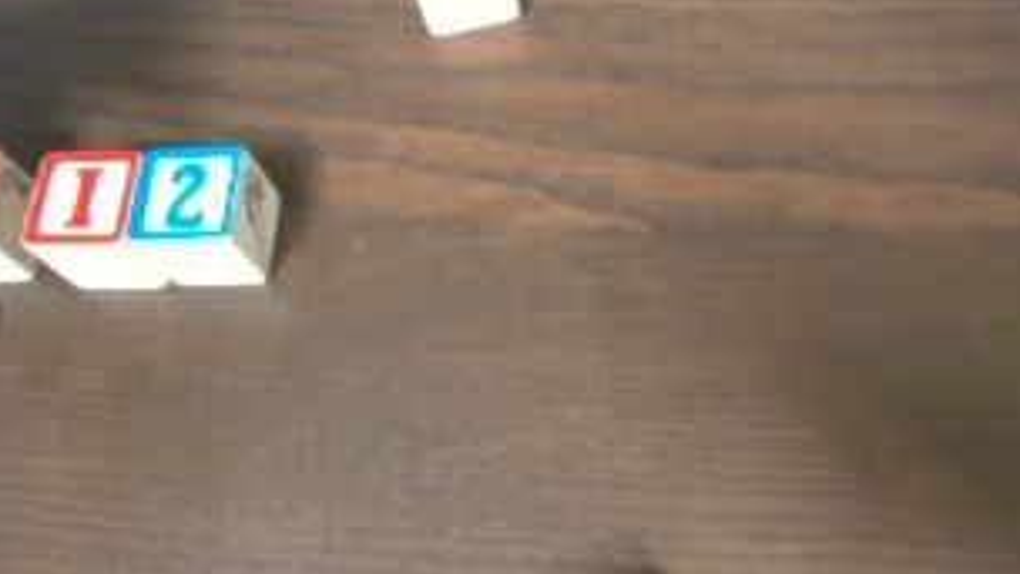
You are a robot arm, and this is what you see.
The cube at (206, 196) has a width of 3.9 centimeters.
